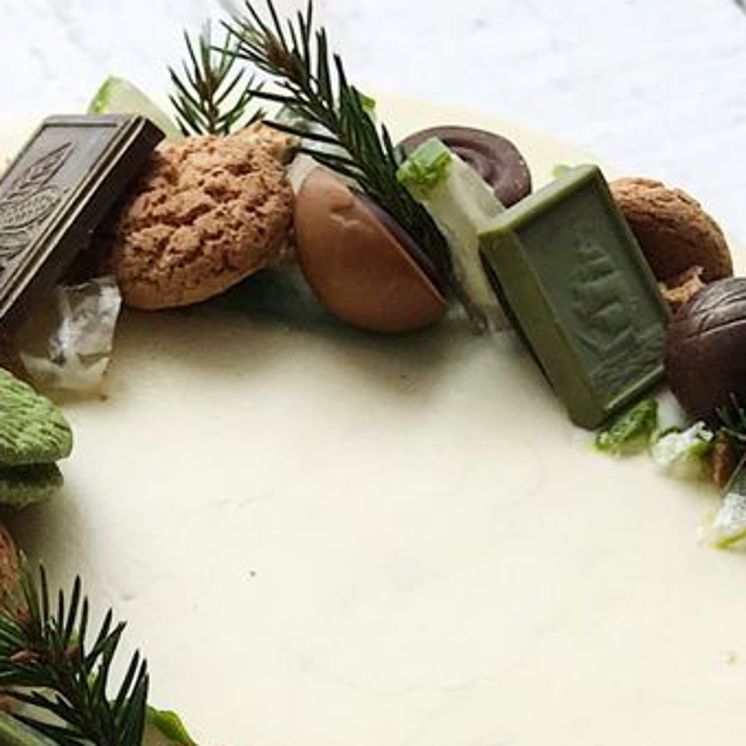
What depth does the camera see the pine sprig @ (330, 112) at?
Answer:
52.4cm
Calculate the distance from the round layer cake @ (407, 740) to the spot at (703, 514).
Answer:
6.0cm
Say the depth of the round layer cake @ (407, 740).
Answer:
48.4cm
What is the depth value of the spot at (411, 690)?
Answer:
49.0cm
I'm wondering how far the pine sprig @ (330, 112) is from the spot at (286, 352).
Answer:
3.5cm
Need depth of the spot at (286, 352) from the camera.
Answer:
53.0cm
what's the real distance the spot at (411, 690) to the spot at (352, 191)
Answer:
8.1cm
